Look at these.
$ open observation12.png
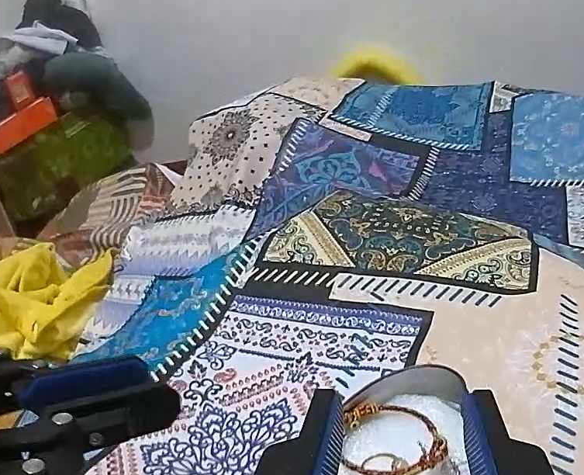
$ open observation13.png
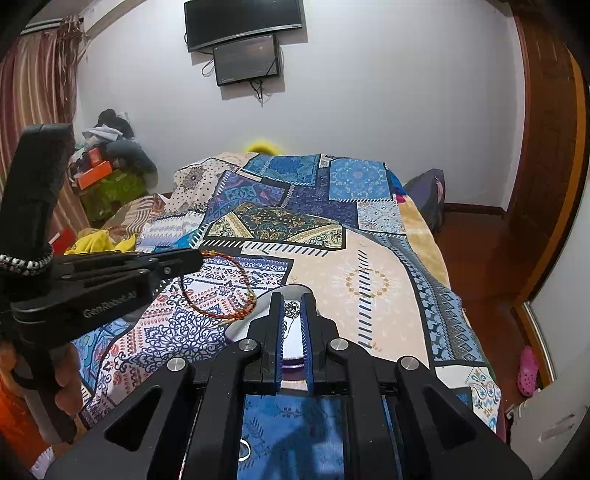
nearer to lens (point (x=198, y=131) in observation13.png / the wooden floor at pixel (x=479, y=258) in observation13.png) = The wooden floor at pixel (x=479, y=258) in observation13.png.
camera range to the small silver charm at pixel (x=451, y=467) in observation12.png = 20 cm.
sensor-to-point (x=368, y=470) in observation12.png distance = 21 cm.
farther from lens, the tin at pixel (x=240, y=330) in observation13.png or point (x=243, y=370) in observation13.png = The tin at pixel (x=240, y=330) in observation13.png.
